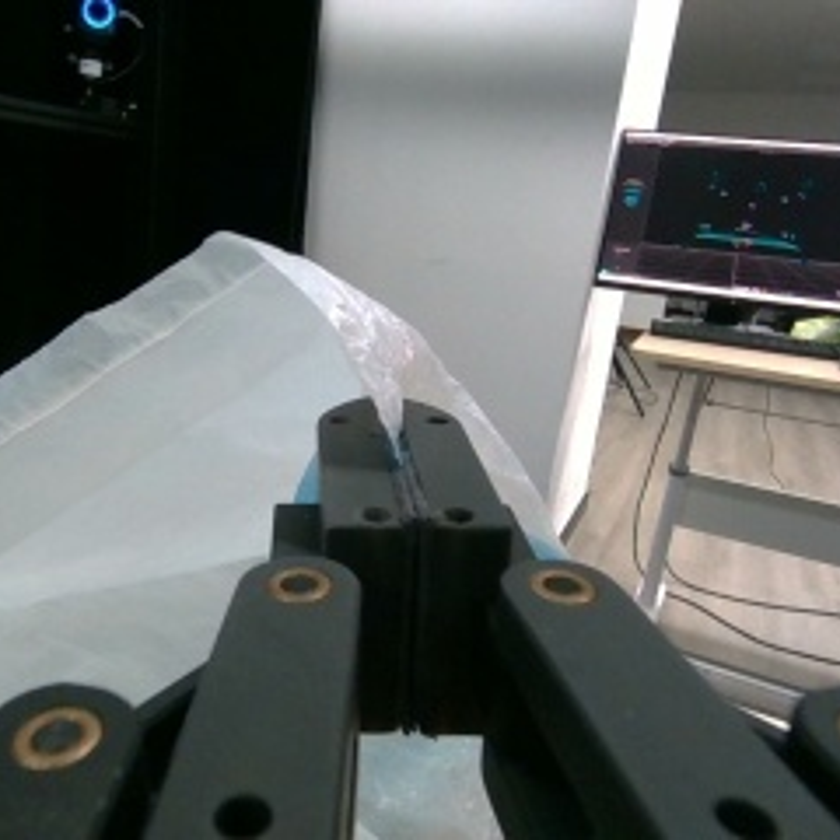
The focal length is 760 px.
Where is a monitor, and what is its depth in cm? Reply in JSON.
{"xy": [768, 222], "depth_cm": 164.5}
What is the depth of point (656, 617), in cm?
190.7
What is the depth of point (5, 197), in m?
1.34
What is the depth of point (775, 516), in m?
1.75
